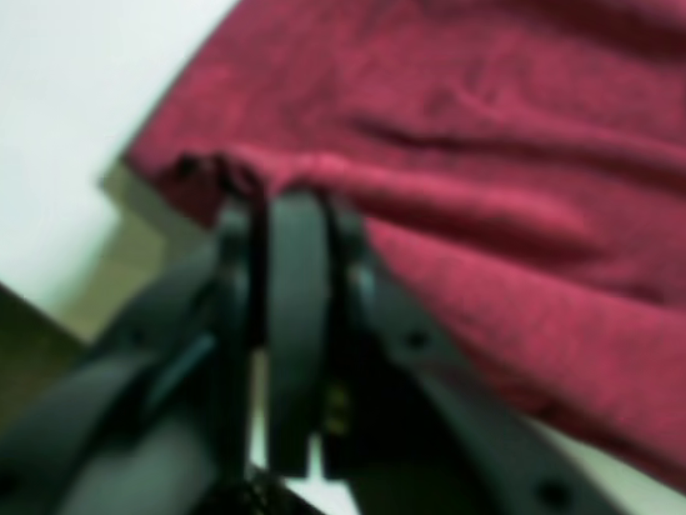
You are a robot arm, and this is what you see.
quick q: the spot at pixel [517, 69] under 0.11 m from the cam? no
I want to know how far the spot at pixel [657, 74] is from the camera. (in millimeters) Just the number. 225
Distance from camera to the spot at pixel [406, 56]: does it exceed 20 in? no
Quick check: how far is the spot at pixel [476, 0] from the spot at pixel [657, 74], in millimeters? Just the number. 65
